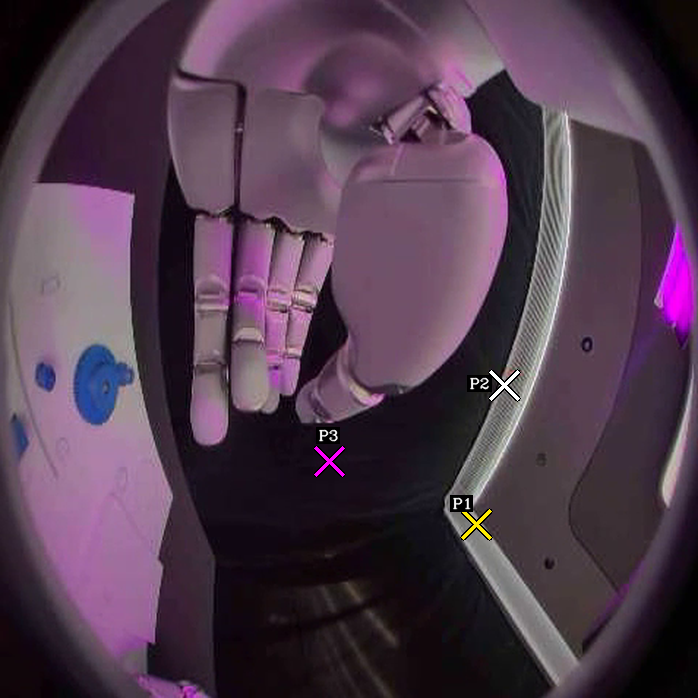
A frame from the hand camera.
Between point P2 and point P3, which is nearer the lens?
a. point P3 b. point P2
a. point P3

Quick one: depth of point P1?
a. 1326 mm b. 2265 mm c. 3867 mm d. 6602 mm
a. 1326 mm

